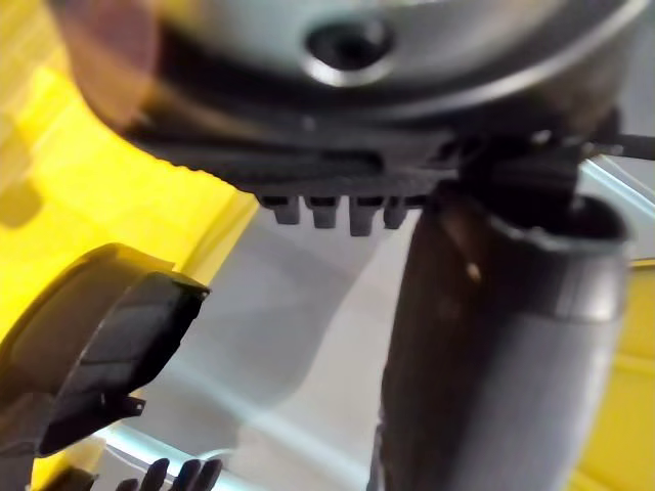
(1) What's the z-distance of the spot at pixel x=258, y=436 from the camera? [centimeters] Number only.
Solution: 65.5
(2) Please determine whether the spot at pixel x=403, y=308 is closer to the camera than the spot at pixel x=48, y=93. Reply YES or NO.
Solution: YES
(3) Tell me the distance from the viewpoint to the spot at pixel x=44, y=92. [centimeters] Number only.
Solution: 13.9
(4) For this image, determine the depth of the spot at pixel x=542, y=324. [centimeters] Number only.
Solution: 4.2
